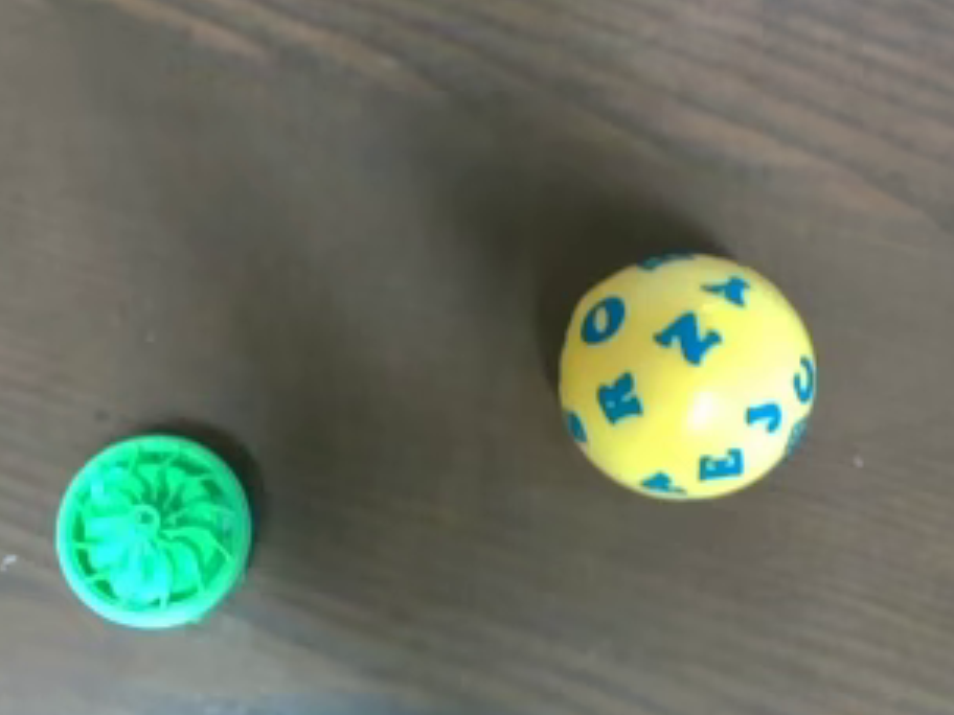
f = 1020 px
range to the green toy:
27cm.
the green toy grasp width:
5cm.
